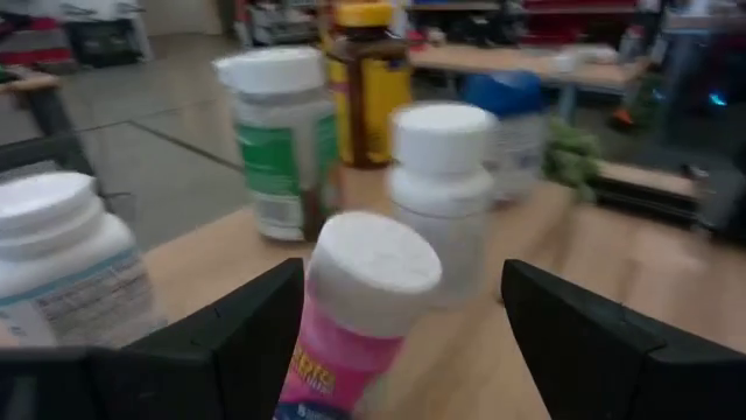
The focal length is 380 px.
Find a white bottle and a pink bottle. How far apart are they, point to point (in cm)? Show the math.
White bottle: pixel (444, 130), depth ≈ 15.3 cm
Pink bottle: pixel (374, 266), depth ≈ 10.3 cm
Offset in the image plane ≈ 5.6 cm
Depth offset = 15.3 − 10.3 = 5.0 cm
Distance = √(offset in the image plane² + depth offset²) = √(5.6² + 5.0²) = 7.5 cm
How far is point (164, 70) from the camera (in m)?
5.01
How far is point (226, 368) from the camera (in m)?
0.06
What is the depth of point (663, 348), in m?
0.06
